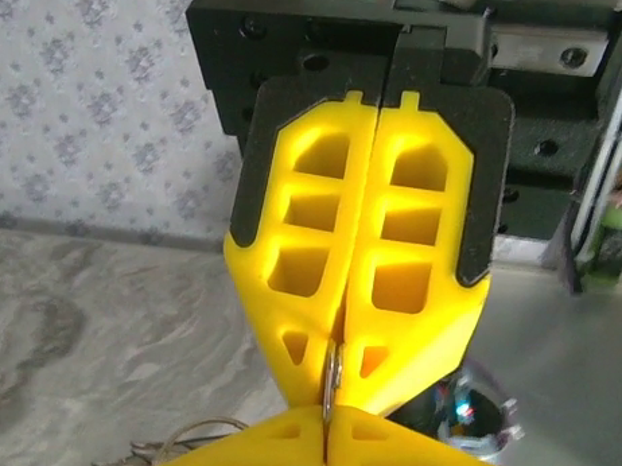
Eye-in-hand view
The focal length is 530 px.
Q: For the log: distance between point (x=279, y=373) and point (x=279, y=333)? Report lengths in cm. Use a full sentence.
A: A straight line from point (x=279, y=373) to point (x=279, y=333) would be 0.7 centimeters long.
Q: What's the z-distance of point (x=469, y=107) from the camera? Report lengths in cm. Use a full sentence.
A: The camera is separated from point (x=469, y=107) by 10.4 centimeters.
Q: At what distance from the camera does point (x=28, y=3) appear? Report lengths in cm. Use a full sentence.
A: In camera coordinates, point (x=28, y=3) has a depth of 66.9 centimeters.
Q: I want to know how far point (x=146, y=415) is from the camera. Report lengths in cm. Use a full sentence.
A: From the viewpoint of this photo, point (x=146, y=415) is 46.5 centimeters away.
